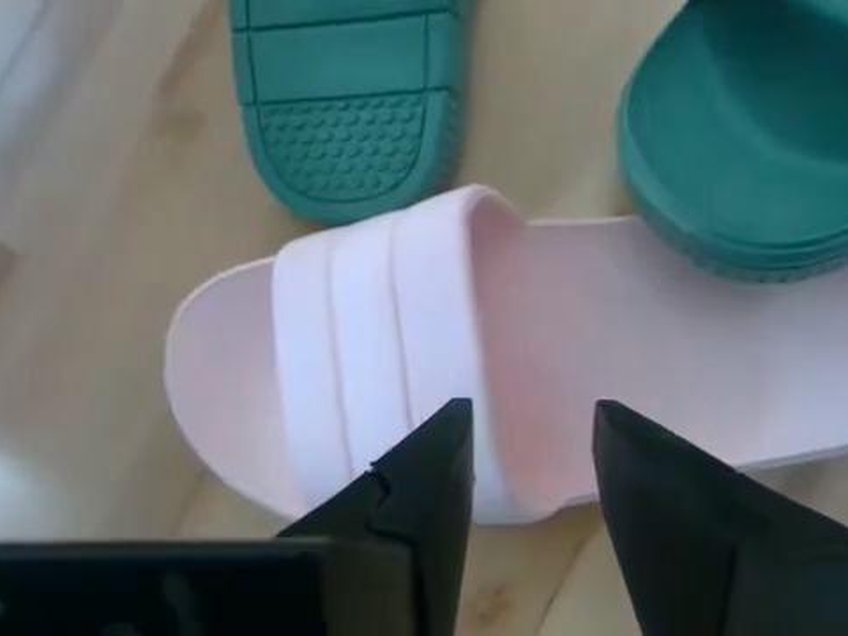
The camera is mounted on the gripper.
What is the depth gap between the gripper fingertips and the dark green slide at (831, 124), along the approach direction only? (Unit: mm) A rough figure will do.
=> 79
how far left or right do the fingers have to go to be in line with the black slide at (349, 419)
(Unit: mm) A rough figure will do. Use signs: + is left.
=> not in the image
fingers to the pale pink slide at (566, 355) how far
(Unit: mm) A rough figure will do.
=> 82
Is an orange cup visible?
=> no
